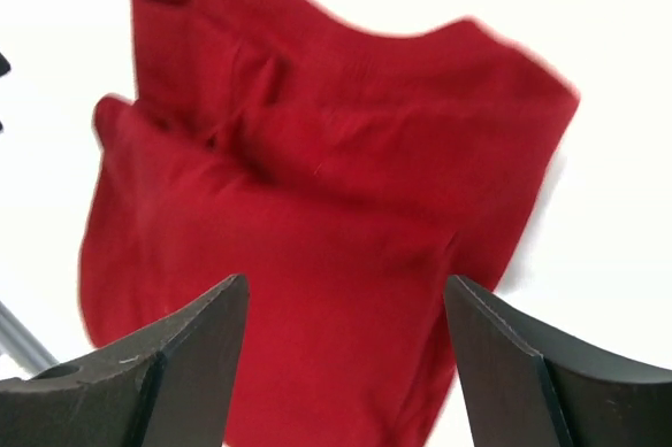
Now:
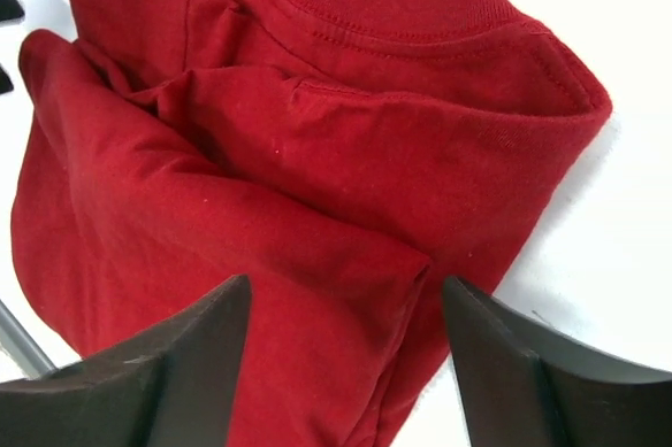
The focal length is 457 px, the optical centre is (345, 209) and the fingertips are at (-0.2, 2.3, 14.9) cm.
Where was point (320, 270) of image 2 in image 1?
[365, 260]
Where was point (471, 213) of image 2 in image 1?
[485, 189]
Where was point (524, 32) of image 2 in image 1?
[507, 54]
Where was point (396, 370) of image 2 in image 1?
[438, 339]
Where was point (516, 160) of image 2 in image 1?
[514, 142]
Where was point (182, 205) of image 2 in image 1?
[242, 217]
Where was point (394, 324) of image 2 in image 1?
[431, 294]
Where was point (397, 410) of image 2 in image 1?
[442, 380]
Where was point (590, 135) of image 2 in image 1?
[567, 118]
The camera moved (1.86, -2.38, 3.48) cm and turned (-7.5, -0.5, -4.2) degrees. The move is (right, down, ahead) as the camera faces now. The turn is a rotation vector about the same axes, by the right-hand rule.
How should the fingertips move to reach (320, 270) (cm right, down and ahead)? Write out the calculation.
In image 1: (365, 260)
Lens distortion: small
Corrected for the turn = (365, 260) rotated by (7.5, 0.5, 4.2) degrees = (367, 201)
Parallax in y = 201 - 270 = -69 px
Pixels from centre = 201 - 209 = -8 px
Depth = (focal length * move down - pixels from centre * move ahead) / parallax = (457 * (-2.38) - (-8) * 3.48) / (-69) = (-1087.66 - (-27.84)) / (-69) = -1059.82 / (-69) = 15.4 cm
Right of the camera = (x - centre x) * depth / focal length = (320 - 345) * 15.4 / 457 = -0.8 cm
Down from the camera = (y - centre y) * depth / focal length = (270 - 209) * 15.4 / 457 = 2.1 cm
Offset = (right, down, depth) - fingertips = (-0.8, 2.1, 15.4) - (-0.2, 2.3, 14.9) = (-0.6, -0.2, 0.5) cm
If I closed now, would that point be between the fingertips? maybe
